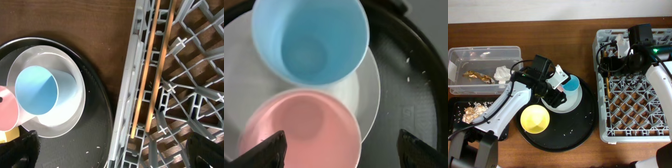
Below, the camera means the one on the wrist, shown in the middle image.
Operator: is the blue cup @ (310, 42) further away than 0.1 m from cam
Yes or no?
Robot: Yes.
